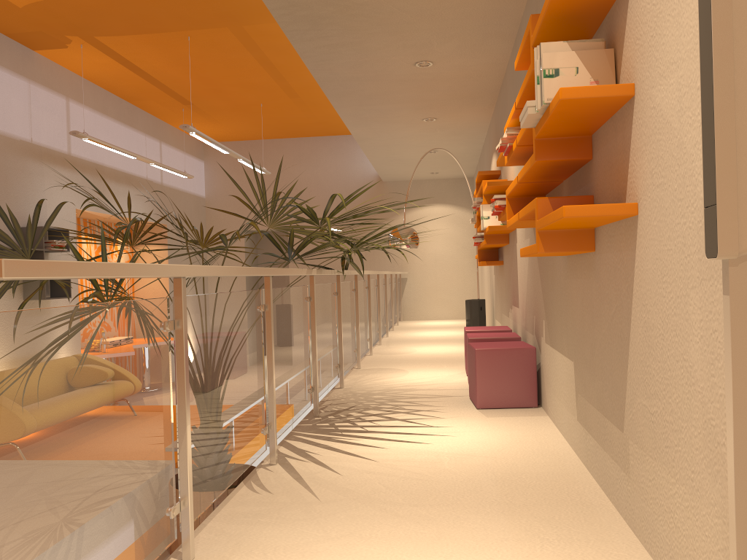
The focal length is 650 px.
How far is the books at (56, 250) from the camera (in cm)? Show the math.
Edge pixels: (45, 251), (68, 249)
Physical span ≈ 25.7 cm
Span in the image = √((68 - 45)² + (251 - 249)²) = 23 px
Depth = focal length × physical span / span in the image = 650 × 25.7 / 23 = 726.3 cm
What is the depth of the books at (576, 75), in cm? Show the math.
Edge pixels: (540, 75), (615, 76)
Physical span ≈ 24.6 cm
Span in the image = √((615 - 540)² + (76 - 75)²) = 75 px
Depth = focal length × physical span / span in the image = 650 × 24.6 / 75 = 213.2 cm
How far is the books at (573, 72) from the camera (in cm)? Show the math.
Edge pixels: (535, 75), (612, 75)
Physical span ≈ 26.1 cm
Span in the image = 612 - 535 = 77 px
Depth = focal length × physical span / span in the image = 650 × 26.1 / 77 = 220.3 cm
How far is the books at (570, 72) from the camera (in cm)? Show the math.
Edge pixels: (535, 74), (615, 74)
Physical span ≈ 27.7 cm
Span in the image = 615 - 535 = 80 px
Depth = focal length × physical span / span in the image = 650 × 27.7 / 80 = 225.1 cm
